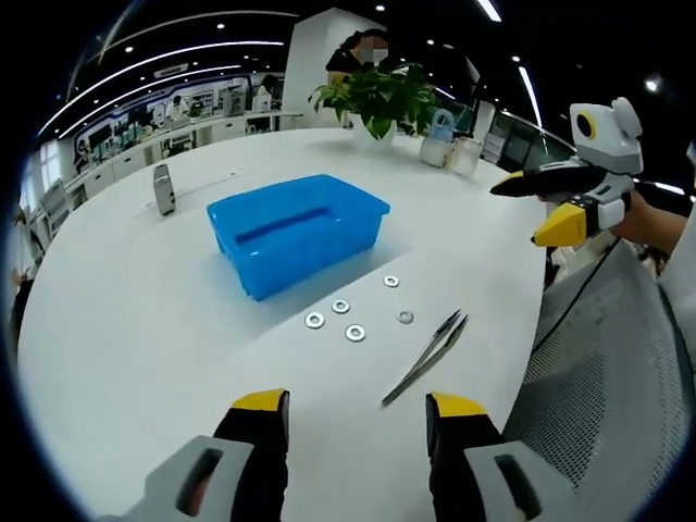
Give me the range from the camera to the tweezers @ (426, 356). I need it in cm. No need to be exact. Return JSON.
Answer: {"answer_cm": 17}
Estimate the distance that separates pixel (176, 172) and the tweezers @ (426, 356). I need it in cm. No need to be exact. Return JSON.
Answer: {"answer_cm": 71}
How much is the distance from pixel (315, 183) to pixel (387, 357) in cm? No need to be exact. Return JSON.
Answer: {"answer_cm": 23}
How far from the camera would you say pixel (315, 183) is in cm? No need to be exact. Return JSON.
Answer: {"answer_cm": 28}
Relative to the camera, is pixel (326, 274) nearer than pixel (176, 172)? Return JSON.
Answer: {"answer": true}
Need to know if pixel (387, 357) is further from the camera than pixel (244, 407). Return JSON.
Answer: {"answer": true}
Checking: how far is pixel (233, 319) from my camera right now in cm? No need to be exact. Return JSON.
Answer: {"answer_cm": 17}
